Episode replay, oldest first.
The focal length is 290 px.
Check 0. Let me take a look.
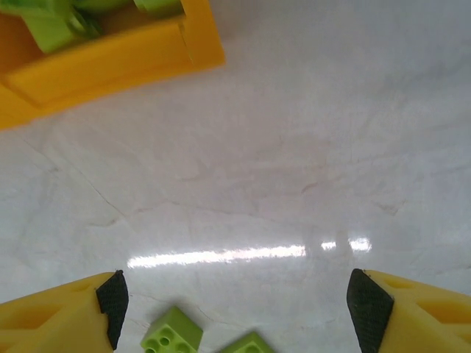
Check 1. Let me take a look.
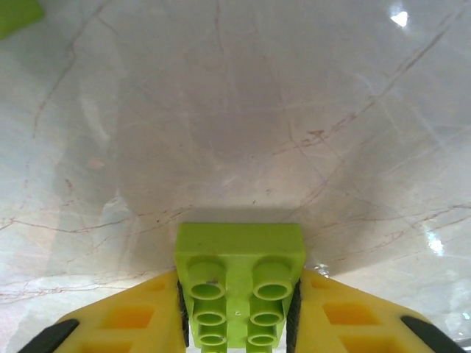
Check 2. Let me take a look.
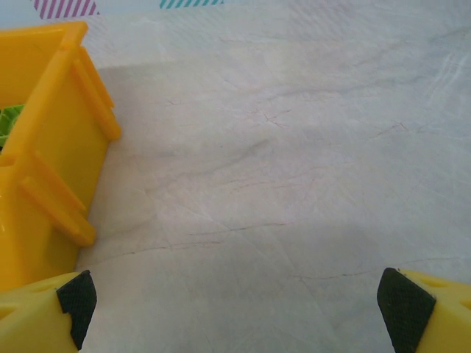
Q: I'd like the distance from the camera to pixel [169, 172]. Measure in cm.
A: 20.7
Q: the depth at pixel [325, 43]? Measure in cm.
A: 29.1
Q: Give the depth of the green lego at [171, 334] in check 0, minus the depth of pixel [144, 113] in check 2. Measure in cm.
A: -4.6
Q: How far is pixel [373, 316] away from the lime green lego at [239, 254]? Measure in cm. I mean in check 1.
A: 3.2
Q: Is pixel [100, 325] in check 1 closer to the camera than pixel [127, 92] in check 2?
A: Yes.
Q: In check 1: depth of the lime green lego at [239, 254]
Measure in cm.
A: 6.9
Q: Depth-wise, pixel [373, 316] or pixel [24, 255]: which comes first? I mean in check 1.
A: pixel [373, 316]
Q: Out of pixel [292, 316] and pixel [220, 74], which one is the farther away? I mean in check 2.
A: pixel [220, 74]
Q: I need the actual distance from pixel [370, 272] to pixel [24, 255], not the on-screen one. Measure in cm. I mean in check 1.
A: 10.6
